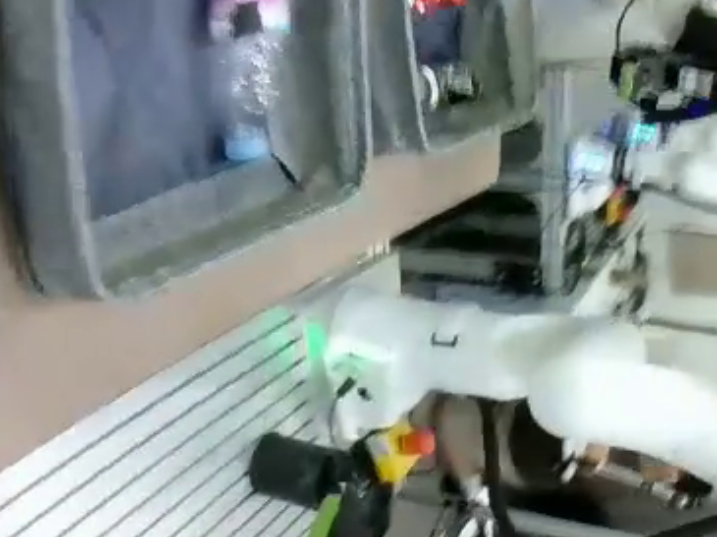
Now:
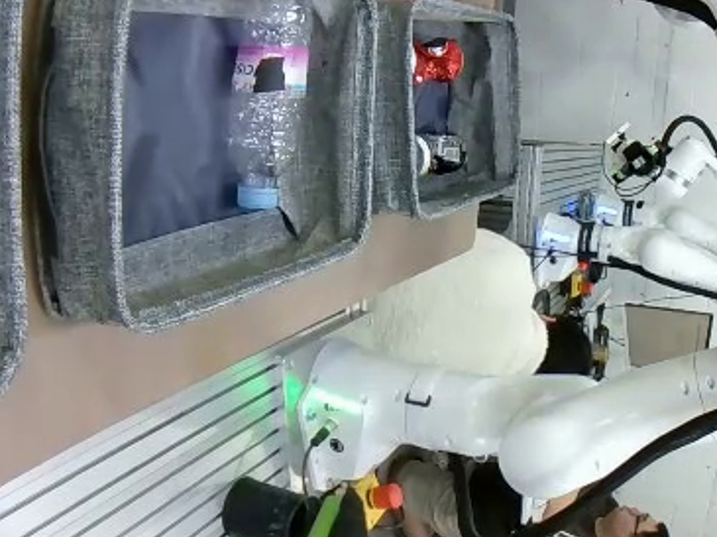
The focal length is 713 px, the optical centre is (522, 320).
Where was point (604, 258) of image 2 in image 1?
[637, 186]
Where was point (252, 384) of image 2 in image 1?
[271, 338]
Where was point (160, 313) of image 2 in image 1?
[140, 285]
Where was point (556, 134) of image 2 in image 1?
[588, 50]
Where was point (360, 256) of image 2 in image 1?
[364, 201]
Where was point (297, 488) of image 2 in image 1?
[325, 441]
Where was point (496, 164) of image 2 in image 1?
[513, 91]
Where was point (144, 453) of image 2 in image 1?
[160, 418]
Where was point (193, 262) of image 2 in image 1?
[184, 223]
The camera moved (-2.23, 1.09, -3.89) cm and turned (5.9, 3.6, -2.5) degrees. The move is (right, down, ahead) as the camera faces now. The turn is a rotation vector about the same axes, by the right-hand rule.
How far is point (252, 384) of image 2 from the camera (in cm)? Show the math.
Same point in image 1: (271, 338)
Lens distortion: too large to triangulate
Depth ≈ 82.7 cm
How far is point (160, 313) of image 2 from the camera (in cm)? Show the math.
Same point in image 1: (140, 285)
Lens distortion: too large to triangulate
Depth ≈ 37.5 cm
